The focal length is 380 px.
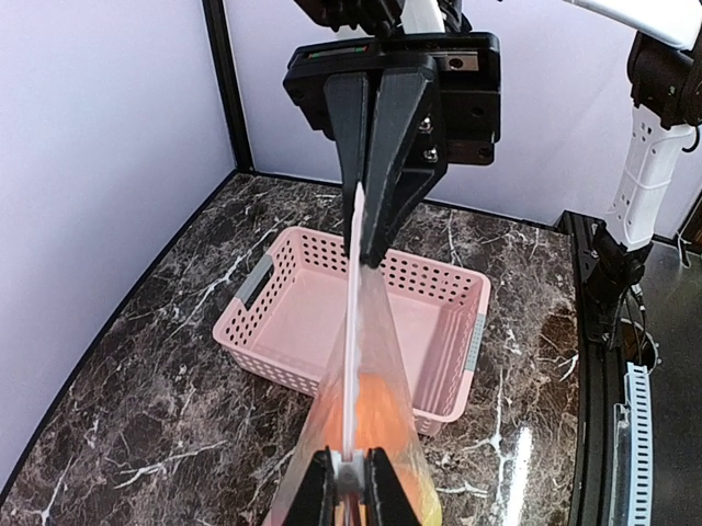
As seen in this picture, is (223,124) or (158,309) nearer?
(158,309)

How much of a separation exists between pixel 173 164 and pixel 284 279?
1.079ft

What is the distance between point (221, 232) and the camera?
668 millimetres

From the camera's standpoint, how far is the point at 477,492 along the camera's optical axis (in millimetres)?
353

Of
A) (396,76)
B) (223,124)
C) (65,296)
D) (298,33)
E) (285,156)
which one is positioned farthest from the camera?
(285,156)

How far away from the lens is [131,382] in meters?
0.464

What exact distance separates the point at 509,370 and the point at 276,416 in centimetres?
30.8

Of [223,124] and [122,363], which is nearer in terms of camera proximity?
[122,363]

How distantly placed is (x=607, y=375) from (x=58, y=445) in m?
0.790

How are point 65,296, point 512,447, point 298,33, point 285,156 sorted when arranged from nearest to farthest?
point 512,447, point 65,296, point 298,33, point 285,156

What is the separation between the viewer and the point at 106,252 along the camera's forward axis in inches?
21.22

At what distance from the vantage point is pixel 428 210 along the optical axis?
68.2cm

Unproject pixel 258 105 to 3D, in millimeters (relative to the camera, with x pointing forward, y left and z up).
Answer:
(753, 181, 345)

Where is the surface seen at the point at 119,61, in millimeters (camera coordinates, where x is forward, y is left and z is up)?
(458, 348, 318)

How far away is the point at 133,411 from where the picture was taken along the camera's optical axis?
17.09 inches

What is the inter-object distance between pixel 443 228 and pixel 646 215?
0.353 metres

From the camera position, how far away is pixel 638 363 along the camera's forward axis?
434 mm

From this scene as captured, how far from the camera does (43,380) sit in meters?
0.433

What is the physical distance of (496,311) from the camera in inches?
20.53

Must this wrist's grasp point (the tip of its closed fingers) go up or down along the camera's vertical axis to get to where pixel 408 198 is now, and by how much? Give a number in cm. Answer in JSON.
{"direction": "up", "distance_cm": 8.4}

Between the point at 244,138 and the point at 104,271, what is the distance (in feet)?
1.437

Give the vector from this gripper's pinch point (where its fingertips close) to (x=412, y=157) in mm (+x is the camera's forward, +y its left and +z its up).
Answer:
(76, -31, 104)

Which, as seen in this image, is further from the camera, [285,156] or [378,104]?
[285,156]

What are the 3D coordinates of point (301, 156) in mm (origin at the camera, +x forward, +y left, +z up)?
(817, 91, 243)

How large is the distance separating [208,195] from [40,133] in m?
0.425

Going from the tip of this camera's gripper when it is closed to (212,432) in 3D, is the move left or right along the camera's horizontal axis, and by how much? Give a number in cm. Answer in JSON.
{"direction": "left", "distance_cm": 16.4}

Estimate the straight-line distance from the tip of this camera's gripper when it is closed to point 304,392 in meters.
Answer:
0.371
